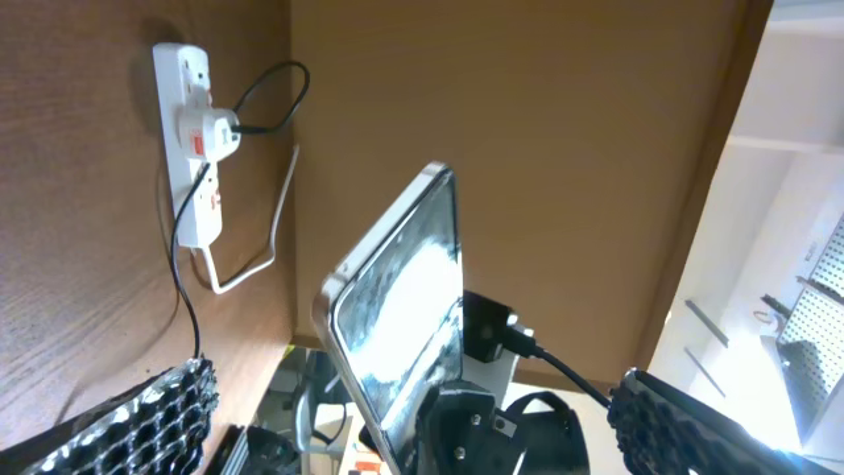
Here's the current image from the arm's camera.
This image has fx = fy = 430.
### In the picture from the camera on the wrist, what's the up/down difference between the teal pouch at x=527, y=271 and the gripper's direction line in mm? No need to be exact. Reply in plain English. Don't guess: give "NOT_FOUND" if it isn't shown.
NOT_FOUND

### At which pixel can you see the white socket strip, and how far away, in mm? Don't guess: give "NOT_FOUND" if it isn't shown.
x=189, y=79, 408 millimetres

